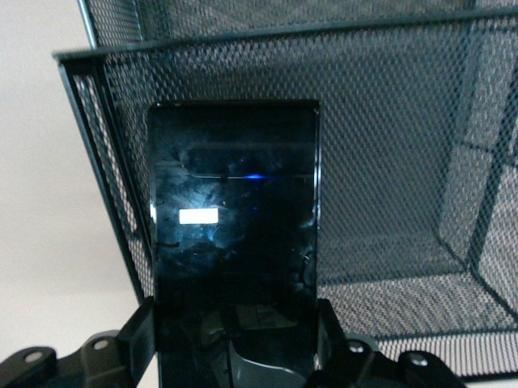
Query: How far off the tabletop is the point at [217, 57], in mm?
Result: About 0 mm
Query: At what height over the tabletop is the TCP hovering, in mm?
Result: About 153 mm
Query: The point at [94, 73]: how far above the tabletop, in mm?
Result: About 140 mm
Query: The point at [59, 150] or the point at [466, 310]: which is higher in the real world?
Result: The point at [466, 310]
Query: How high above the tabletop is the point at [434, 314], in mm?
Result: About 105 mm
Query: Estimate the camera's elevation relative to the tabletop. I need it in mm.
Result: About 280 mm
